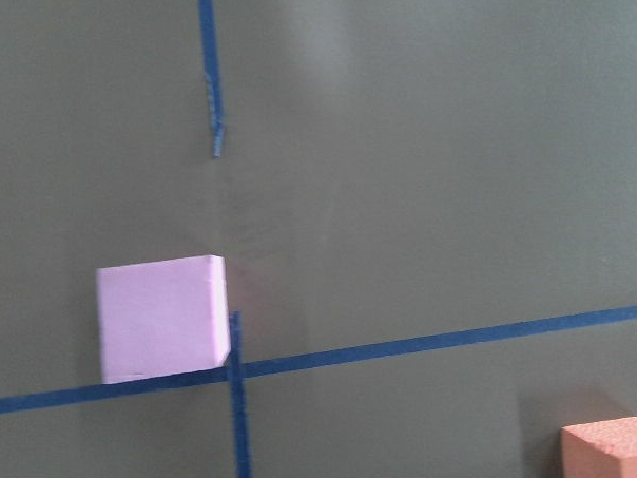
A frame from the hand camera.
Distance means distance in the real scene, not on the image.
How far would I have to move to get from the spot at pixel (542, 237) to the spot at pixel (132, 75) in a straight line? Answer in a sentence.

A string stretched from the spot at pixel (542, 237) to the spot at pixel (132, 75) would measure 30.8 centimeters.

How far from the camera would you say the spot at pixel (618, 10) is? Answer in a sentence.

The distance between the lens and the spot at pixel (618, 10) is 37.1 centimeters.

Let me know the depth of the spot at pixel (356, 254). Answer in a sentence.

The camera sees the spot at pixel (356, 254) at a depth of 33.8 centimeters.

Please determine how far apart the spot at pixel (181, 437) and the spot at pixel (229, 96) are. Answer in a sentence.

From the spot at pixel (181, 437) to the spot at pixel (229, 96) it is 22.9 centimeters.

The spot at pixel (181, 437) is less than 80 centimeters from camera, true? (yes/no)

Yes.

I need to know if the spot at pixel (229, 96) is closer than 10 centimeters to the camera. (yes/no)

No.

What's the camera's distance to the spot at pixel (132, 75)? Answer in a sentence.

The camera is separated from the spot at pixel (132, 75) by 33.1 centimeters.

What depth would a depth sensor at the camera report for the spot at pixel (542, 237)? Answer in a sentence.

In camera coordinates, the spot at pixel (542, 237) has a depth of 35.2 centimeters.

